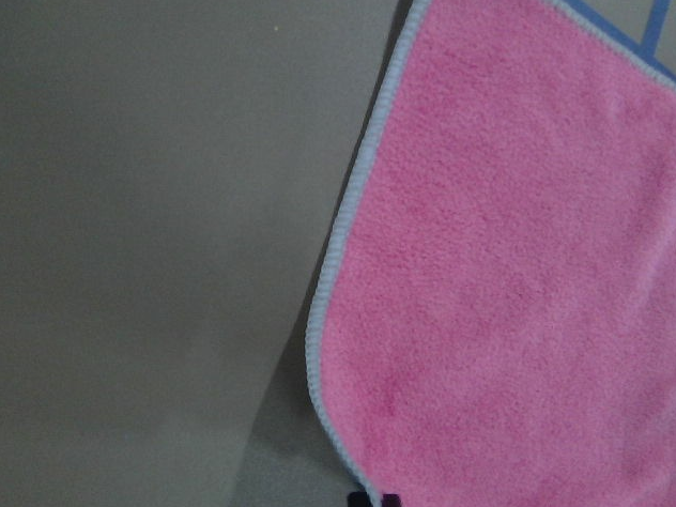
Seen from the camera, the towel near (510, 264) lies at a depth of 210 millimeters.
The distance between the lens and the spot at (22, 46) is 150 millimeters.
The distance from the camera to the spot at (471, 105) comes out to 204 millimeters.
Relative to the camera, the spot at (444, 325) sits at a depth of 197 millimeters.
